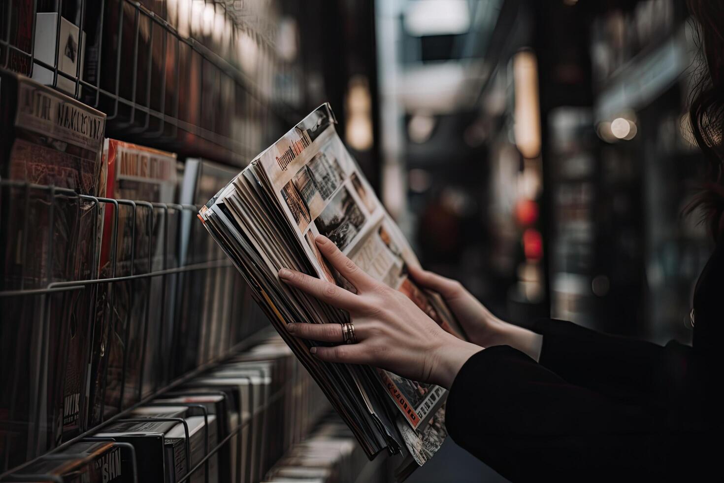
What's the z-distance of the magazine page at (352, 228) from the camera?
72.4 cm.
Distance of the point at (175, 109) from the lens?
Roughly 74.5 cm from the viewpoint.
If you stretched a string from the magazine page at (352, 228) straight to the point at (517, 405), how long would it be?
I'd say 19.6 cm.
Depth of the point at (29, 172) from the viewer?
Approximately 53.3 cm.
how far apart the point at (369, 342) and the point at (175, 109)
That's roughly 26.9 cm.
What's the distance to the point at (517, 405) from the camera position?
The point at (517, 405) sits about 65.0 cm away.
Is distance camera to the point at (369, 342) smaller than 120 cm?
yes
